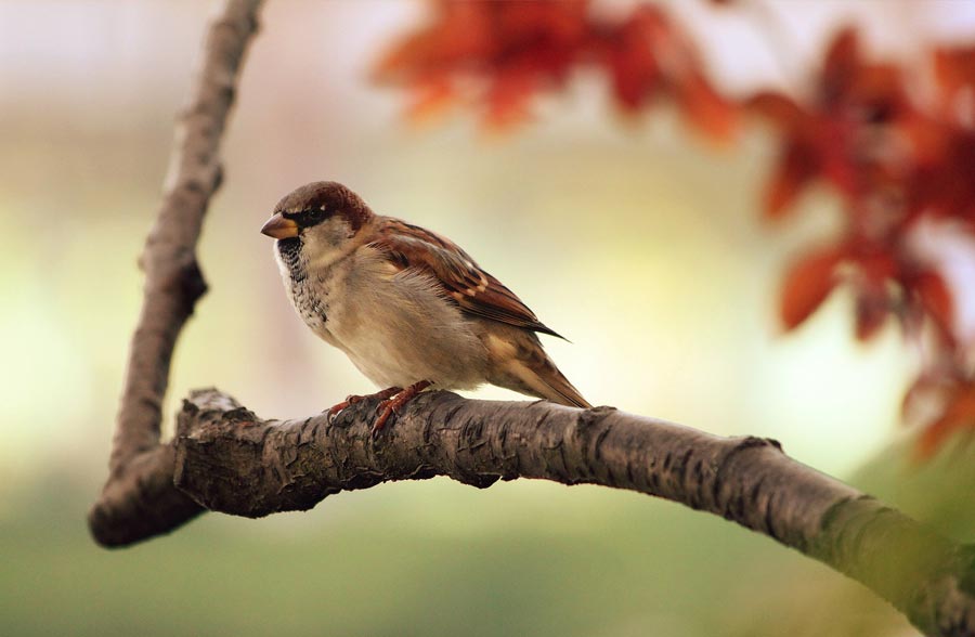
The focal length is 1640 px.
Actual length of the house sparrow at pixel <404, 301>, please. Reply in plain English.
About 14.0 centimeters.

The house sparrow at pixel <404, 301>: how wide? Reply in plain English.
The house sparrow at pixel <404, 301>: about 7.7 centimeters.

